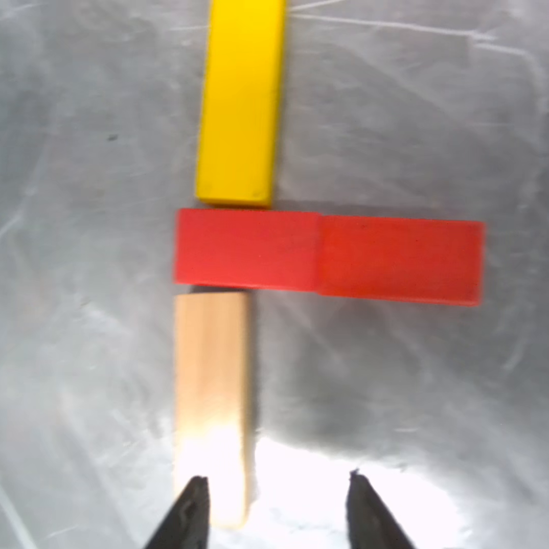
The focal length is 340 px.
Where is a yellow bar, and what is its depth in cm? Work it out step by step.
Pixel: (241, 100)
Edges: (202, 99), (280, 105)
Span in pixels = √((280 - 202)² + (105 - 99)²) = 78 px
Actual span ≈ 3.2 cm
Depth = focal length × actual span / span in pixels = 340 × 3.2 / 78 = 13.9 cm
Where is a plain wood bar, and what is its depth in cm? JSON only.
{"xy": [210, 392], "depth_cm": 14.0}
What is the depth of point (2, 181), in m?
0.17
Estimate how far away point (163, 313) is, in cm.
15.8
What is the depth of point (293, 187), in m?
0.15
